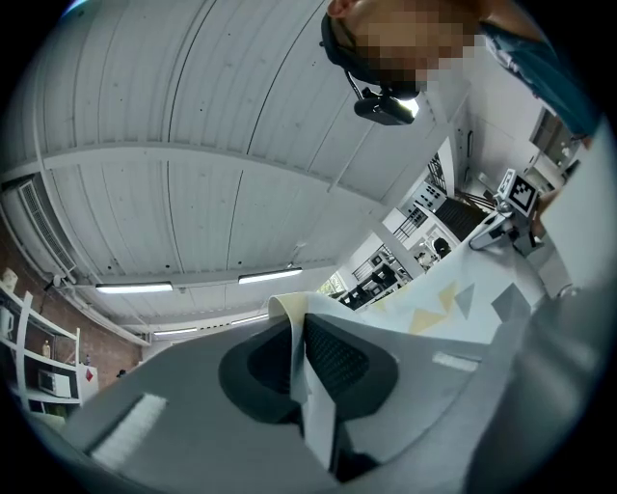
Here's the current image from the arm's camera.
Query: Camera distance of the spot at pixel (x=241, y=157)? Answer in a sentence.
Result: It's roughly 110 cm from the lens.
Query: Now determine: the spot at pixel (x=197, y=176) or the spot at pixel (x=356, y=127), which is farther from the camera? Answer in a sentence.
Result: The spot at pixel (x=356, y=127) is the farther one.
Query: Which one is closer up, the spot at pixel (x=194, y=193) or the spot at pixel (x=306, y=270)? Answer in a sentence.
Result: Pretty sure it's the spot at pixel (x=194, y=193).
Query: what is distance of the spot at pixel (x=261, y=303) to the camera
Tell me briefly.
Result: Roughly 419 cm from the viewpoint.
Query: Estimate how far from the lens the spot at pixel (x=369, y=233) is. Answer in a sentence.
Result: The depth is 321 cm.
